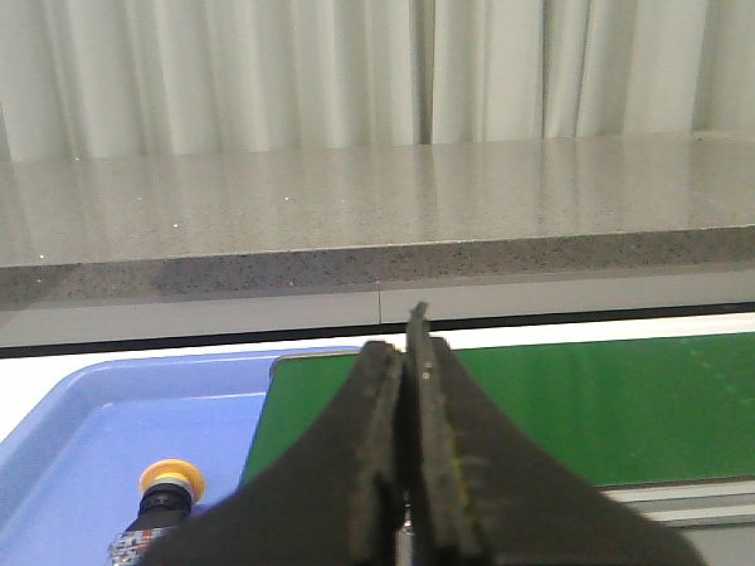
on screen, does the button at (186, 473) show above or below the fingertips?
Below
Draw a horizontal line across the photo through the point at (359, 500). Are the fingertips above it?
Yes
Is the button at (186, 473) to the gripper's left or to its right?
Left
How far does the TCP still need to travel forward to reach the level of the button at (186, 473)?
21.7 cm
